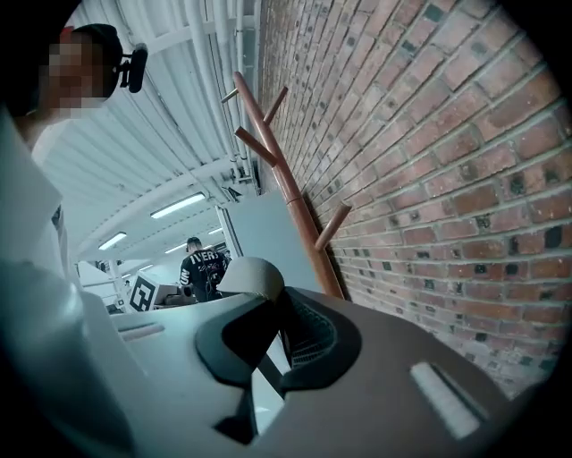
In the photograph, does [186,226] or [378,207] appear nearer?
[378,207]

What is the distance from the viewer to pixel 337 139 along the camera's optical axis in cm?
46.6

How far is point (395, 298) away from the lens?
1.481 feet

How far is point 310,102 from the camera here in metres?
0.489

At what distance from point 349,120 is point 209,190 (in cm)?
328.7

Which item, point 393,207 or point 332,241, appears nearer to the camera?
point 393,207

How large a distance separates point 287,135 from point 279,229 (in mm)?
659

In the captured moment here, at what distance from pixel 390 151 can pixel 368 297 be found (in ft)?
2.420

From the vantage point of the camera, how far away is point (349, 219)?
0.615m

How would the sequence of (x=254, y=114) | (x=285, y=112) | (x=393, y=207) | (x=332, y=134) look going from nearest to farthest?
(x=254, y=114)
(x=393, y=207)
(x=332, y=134)
(x=285, y=112)

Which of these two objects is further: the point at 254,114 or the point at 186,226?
the point at 186,226

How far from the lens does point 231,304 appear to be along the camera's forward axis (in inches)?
2.91

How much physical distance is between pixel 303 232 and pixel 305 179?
0.744m

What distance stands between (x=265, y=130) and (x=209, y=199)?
2941 mm

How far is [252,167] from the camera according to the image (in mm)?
2296

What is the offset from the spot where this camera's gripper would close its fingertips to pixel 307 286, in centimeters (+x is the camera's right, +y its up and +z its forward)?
(13.2, -32.4, 67.9)

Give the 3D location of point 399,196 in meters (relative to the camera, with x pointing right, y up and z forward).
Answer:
(0.339, 0.088, 0.329)

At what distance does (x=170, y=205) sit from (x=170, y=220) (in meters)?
1.863

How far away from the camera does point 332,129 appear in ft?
1.512

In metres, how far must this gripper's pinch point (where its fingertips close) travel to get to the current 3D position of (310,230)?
0.132

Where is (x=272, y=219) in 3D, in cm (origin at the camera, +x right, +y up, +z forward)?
(-8.9, 3.7, 81.5)

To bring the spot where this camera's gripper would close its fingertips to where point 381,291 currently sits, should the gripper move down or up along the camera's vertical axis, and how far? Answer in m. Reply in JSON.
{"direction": "down", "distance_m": 0.263}

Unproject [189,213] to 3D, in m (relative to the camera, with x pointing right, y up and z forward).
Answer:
(-3.013, 0.382, 3.620)

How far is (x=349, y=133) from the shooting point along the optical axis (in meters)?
0.399

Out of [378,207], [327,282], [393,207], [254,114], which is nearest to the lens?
[327,282]

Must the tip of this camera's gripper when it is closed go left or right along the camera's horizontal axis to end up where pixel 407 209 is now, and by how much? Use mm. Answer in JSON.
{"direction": "right", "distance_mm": 364}

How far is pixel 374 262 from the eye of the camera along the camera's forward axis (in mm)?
531
